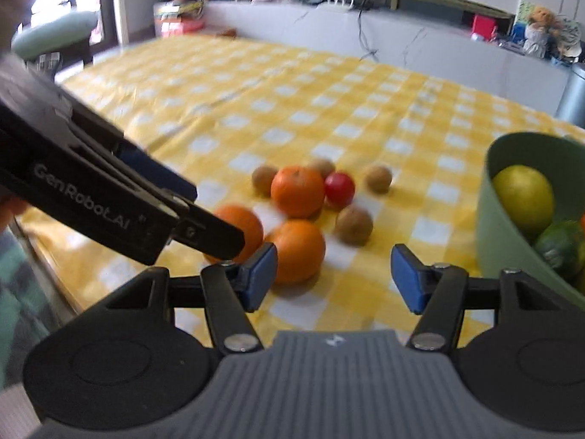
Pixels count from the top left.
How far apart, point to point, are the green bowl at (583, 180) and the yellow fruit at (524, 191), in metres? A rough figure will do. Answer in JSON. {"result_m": 0.11}
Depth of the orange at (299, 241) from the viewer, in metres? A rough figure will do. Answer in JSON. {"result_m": 0.19}
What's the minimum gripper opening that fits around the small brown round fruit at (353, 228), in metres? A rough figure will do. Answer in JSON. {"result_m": 0.03}
